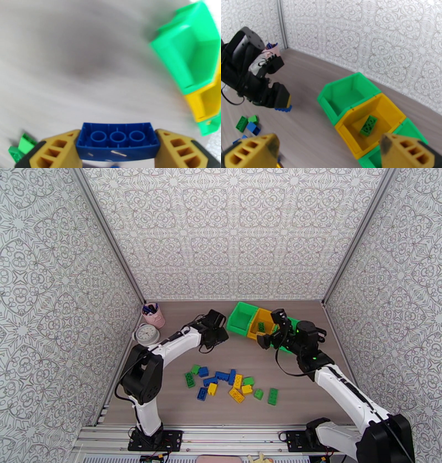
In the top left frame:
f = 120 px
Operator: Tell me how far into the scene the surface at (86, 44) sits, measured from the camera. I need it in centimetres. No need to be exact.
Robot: Estimated at 15 centimetres.
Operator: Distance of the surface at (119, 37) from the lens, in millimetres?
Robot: The depth is 169 millimetres.
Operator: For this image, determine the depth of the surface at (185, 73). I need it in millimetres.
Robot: Depth: 166 millimetres.
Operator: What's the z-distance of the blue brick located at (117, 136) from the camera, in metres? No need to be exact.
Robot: Looks like 0.08 metres.
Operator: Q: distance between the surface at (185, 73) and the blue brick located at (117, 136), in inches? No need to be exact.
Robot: approx 6 inches
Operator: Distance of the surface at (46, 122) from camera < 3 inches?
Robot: No
